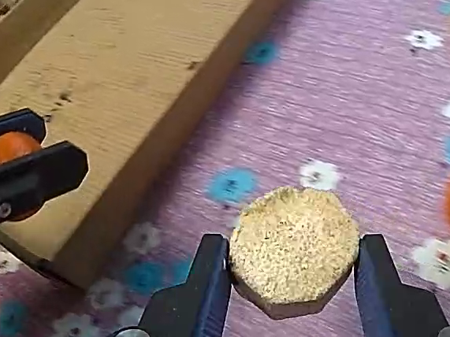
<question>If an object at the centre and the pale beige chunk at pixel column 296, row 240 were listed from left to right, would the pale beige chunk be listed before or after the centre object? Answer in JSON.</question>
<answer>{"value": "after"}</answer>
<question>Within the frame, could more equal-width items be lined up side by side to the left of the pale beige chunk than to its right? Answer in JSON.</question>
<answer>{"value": "yes"}</answer>
